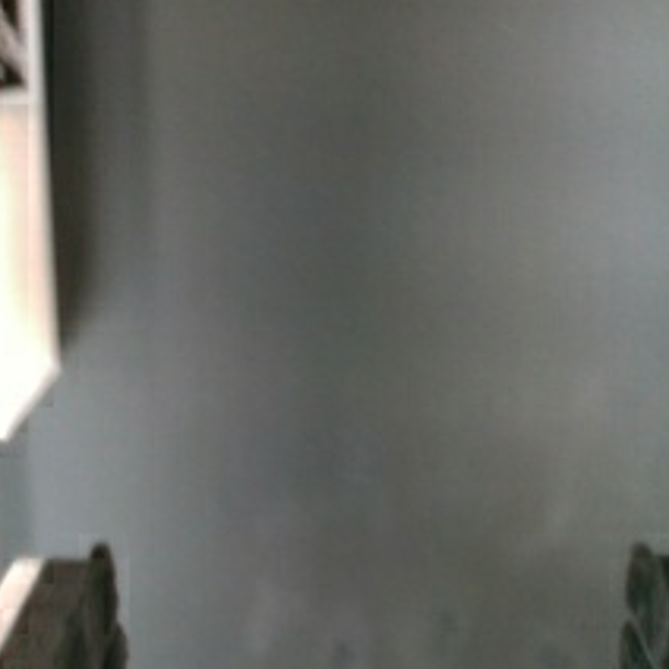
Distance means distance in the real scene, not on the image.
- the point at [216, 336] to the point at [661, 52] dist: 14.7 cm
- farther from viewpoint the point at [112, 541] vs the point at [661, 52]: the point at [112, 541]
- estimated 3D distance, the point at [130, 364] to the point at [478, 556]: 12.6 cm
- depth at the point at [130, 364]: 16.6 cm
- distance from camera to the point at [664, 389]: 16.8 cm
